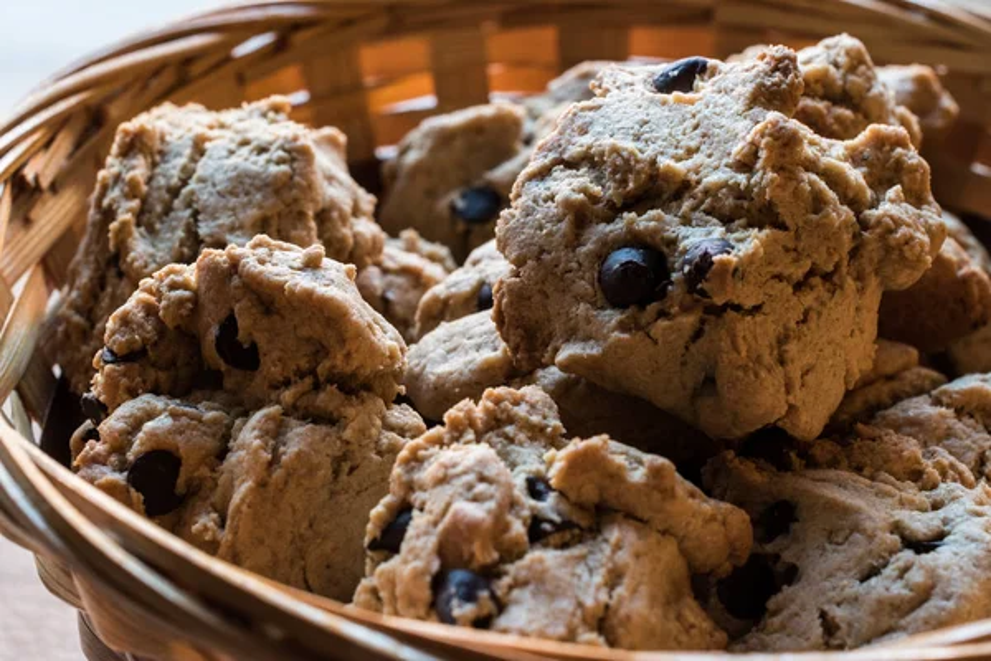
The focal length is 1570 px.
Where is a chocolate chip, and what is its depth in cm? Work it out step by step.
Location: (755, 585)
Edge pixels: (724, 605), (790, 562)
Size in the image = √((790 - 724)² + (605 - 562)²) = 79 px
Physical size ≈ 1.0 cm
Distance from the camera = focal length · physical size / size in the image = 1570 · 1.0 / 79 = 19.9 cm
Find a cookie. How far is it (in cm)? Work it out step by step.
Location: (712, 245)
Edge pixels: (501, 248), (940, 242)
Size in the image = √((940 - 501)² + (248 - 242)²) = 439 px
Physical size ≈ 6.0 cm
Distance from the camera = focal length · physical size / size in the image = 1570 · 6.0 / 439 = 21.5 cm
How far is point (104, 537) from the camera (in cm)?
18.2
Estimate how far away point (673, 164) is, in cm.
21.7
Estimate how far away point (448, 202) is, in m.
0.298
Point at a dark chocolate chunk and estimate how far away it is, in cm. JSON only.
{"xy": [635, 276], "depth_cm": 20.9}
